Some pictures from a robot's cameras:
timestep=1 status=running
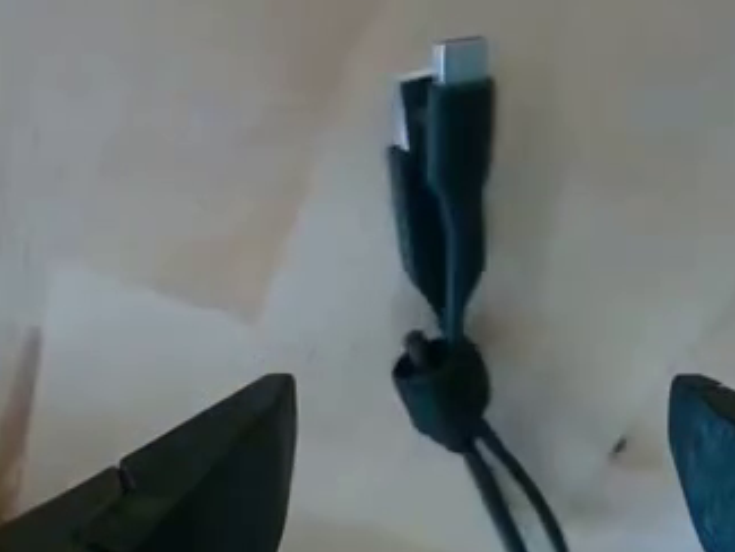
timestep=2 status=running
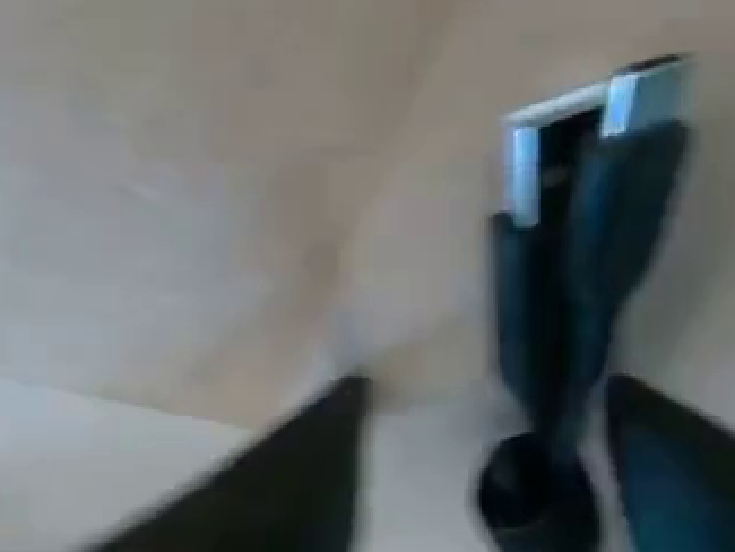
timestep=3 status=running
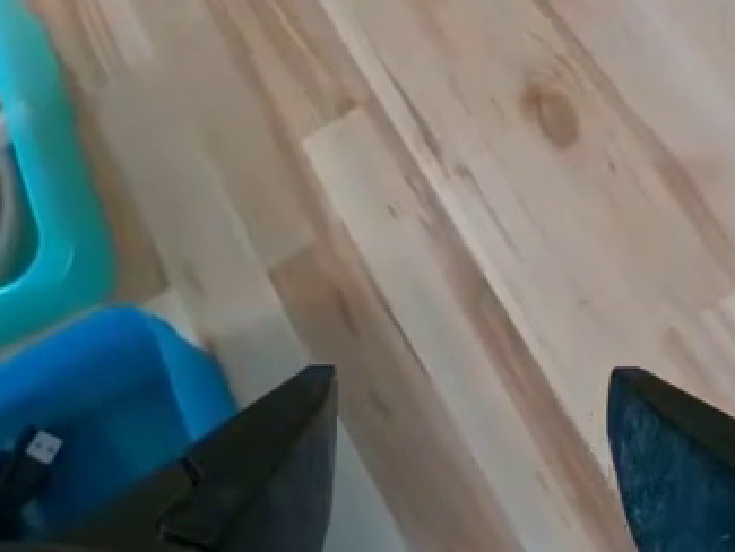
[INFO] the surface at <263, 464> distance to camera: 0.074m
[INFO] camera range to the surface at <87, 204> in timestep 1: 0.163m
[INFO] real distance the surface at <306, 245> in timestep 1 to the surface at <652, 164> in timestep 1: 0.078m
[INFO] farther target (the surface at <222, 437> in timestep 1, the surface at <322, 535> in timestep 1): The surface at <322, 535> in timestep 1
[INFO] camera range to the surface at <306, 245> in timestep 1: 0.167m
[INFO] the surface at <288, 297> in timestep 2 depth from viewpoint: 0.080m
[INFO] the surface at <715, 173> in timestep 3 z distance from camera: 0.318m
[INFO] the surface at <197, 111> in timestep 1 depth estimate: 0.151m
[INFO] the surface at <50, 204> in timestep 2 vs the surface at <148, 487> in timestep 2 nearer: The surface at <50, 204> in timestep 2
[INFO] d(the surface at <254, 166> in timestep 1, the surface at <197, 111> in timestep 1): 0.016m
